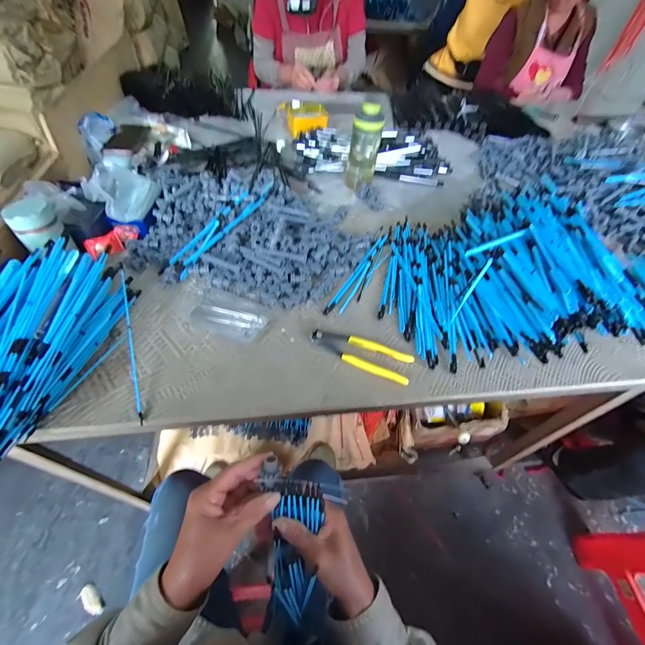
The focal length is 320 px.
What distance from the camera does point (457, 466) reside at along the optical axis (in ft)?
3.469

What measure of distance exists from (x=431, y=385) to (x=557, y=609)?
0.953 meters

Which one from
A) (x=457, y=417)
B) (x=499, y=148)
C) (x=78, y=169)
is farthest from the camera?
(x=457, y=417)

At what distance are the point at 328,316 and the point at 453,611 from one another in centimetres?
96.0

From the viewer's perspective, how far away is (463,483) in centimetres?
106.6

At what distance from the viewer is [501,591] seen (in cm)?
93.8

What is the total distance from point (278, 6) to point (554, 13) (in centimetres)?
105.4

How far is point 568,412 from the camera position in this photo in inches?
30.04

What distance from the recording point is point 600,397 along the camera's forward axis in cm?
68.4

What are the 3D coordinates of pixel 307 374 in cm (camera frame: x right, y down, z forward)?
(-2.3, 7.9, 49.3)

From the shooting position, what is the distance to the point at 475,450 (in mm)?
1170

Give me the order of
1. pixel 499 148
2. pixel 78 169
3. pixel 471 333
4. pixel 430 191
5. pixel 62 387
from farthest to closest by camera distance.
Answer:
pixel 499 148
pixel 430 191
pixel 78 169
pixel 471 333
pixel 62 387

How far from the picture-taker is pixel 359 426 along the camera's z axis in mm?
1020

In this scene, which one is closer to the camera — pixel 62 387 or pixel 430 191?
pixel 62 387

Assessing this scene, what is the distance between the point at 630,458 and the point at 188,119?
4.953 ft

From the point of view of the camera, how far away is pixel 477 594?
936 millimetres

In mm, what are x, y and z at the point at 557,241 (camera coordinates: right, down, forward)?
(406, -140, 558)

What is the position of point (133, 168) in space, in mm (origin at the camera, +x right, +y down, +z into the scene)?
(-430, -350, 735)

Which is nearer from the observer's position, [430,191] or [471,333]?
[471,333]

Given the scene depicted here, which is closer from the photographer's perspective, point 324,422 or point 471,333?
point 471,333

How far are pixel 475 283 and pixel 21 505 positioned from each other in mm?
1382

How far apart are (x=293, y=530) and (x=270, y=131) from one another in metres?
1.024

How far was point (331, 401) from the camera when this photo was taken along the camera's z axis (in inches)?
18.57
